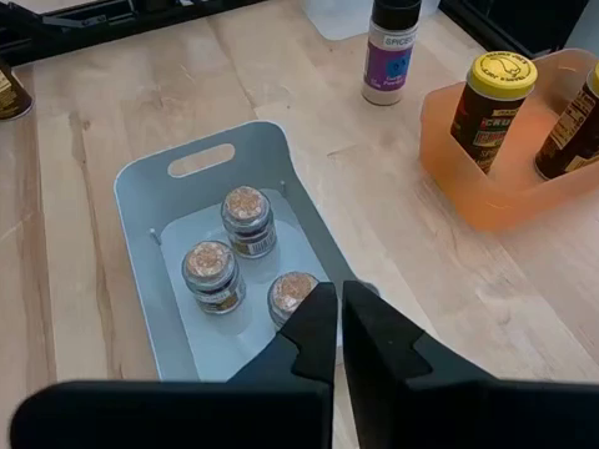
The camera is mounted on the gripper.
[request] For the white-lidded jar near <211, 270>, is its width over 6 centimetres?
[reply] no
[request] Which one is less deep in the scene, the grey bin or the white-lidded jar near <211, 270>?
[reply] the white-lidded jar
